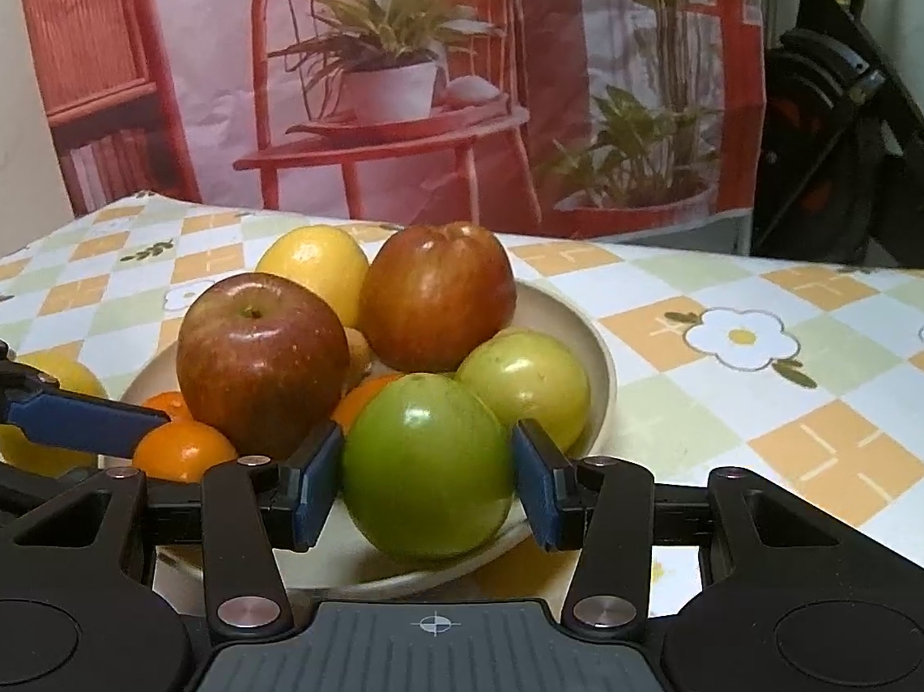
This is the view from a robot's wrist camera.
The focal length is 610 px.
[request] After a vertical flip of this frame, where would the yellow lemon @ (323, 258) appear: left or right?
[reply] left
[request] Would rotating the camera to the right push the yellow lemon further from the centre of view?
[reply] yes
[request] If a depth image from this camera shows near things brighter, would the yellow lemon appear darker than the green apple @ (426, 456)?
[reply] yes
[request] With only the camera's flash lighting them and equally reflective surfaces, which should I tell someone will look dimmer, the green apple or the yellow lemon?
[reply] the yellow lemon
